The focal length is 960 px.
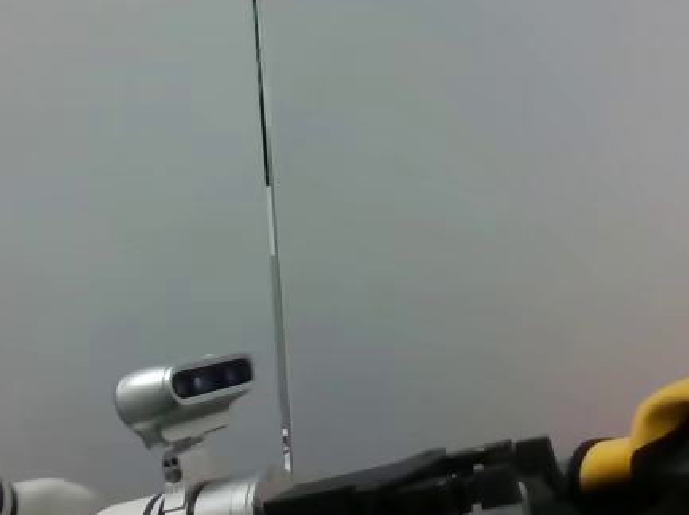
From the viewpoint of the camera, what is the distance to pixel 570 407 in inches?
33.09

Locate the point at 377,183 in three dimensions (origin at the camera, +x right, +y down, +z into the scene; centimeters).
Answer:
(2.8, -6.2, 80.5)

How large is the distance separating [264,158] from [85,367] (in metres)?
0.222

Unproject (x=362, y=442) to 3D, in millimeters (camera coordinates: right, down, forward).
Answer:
(14, 152, 793)

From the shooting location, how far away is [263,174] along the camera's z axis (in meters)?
0.788

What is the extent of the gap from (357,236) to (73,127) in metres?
0.245

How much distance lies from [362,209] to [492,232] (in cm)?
11.5

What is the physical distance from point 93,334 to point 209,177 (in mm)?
157

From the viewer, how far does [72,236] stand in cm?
75.9

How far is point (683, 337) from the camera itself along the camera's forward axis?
87.4 cm

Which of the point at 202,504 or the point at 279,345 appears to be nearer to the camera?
the point at 202,504

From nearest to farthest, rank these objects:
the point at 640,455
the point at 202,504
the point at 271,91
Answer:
the point at 202,504 → the point at 640,455 → the point at 271,91

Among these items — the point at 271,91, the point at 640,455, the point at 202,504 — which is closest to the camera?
the point at 202,504

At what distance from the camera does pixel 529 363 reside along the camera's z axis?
0.831 m

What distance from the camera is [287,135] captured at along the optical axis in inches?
31.22

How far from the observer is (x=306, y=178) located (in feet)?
2.605

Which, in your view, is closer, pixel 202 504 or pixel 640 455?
pixel 202 504

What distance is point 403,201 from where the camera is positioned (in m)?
0.809

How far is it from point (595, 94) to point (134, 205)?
0.409 meters

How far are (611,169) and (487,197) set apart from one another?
0.118 metres

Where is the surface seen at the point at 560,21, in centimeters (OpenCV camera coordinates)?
(18.6, -20.4, 84.5)

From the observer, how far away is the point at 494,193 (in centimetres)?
82.7

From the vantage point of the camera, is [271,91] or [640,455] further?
[271,91]
